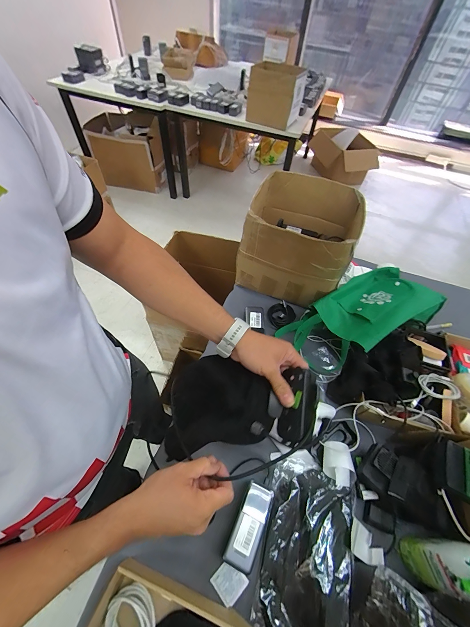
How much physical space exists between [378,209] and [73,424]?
9.523ft

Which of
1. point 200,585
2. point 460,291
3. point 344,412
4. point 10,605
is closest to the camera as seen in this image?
point 10,605

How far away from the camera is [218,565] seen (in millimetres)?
459

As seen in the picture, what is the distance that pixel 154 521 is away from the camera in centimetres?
29.2

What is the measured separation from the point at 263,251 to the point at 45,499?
2.008ft

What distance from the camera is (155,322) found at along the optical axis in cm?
112.1

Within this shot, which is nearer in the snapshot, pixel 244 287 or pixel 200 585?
pixel 200 585

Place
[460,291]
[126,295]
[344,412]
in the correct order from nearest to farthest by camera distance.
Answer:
[344,412] < [460,291] < [126,295]

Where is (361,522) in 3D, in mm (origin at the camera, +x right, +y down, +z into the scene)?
(248, 409, 499)

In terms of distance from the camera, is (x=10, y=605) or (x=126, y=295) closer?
(x=10, y=605)

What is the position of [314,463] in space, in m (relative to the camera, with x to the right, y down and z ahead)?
(0.170, 0.320, 0.543)

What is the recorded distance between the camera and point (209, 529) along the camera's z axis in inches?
19.49

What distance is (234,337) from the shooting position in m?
0.386

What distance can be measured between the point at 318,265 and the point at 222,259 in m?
0.656

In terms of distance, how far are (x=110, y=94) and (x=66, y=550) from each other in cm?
266.2

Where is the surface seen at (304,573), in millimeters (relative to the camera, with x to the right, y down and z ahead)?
(122, 455, 446)

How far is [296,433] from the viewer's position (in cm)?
35.5

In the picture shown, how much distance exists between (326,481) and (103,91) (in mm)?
2726

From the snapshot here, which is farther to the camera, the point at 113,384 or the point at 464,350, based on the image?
the point at 464,350

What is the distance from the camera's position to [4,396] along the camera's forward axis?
0.201 meters

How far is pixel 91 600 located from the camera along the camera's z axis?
0.406 meters

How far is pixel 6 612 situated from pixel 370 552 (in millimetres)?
541

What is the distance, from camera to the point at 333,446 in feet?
1.782
